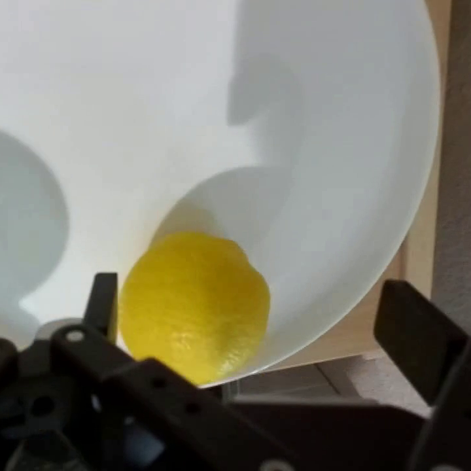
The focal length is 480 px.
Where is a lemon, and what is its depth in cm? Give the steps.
Position in the image: (195, 292)
Endpoints: (128, 275), (263, 334)
Span in the image = √((263 − 128)² + (334 − 275)²) = 147 px
Actual span ≈ 6.5 cm
Distance = focal length × actual span / span in the image = 480 × 6.5 / 147 = 21.2 cm
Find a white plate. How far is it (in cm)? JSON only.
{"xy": [87, 125], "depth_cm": 22.5}
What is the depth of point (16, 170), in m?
0.227
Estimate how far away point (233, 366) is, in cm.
20.9
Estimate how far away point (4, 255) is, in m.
0.239
